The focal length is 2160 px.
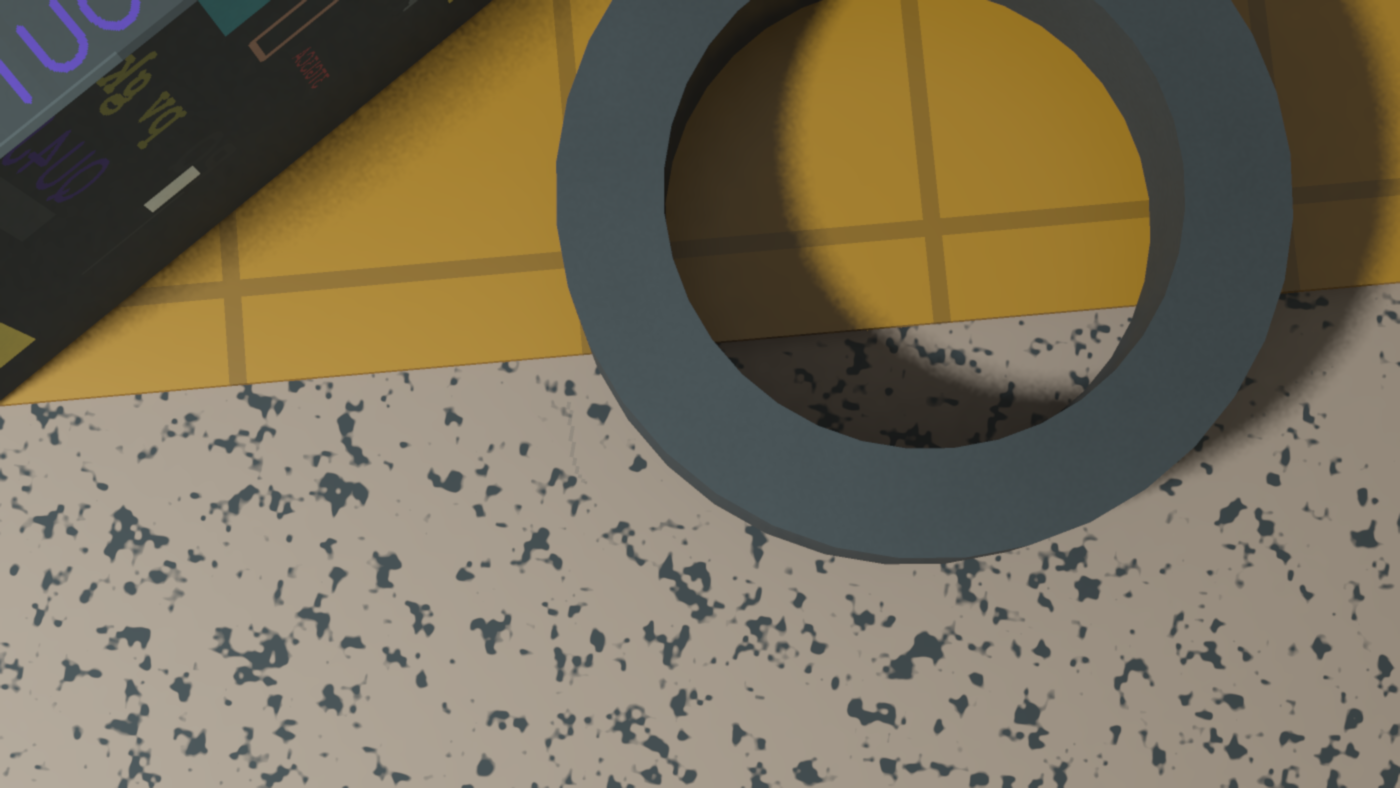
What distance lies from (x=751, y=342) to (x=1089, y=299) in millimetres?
53

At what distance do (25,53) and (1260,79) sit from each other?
0.173 m

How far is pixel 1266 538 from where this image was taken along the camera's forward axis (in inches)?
13.17

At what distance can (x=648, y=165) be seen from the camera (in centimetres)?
31.4

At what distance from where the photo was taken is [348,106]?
33.4cm

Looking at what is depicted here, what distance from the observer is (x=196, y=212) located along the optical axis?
1.065ft

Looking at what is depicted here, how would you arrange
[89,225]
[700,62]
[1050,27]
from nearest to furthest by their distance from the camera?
[89,225] → [700,62] → [1050,27]

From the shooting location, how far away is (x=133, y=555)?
1.094 ft

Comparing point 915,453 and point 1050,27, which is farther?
point 1050,27

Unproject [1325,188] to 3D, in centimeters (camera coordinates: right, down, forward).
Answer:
(9.8, -3.2, 33.9)

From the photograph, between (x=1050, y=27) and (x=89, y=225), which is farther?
(x=1050, y=27)

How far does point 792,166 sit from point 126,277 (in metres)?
0.104

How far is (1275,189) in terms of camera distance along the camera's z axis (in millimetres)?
314

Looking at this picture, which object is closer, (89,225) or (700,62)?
(89,225)

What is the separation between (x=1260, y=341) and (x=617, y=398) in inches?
3.72

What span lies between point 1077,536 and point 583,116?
0.328 feet

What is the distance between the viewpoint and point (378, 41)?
31.9cm

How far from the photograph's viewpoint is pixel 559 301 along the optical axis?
1.103ft

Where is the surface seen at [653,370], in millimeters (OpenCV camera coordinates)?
(-7, -3, 311)

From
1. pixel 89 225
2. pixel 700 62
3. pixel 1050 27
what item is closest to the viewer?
pixel 89 225

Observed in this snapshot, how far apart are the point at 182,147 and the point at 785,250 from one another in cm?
9.4

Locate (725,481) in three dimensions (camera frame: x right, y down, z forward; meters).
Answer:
(0.004, 0.013, 0.309)

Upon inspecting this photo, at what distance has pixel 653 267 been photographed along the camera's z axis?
0.312 meters
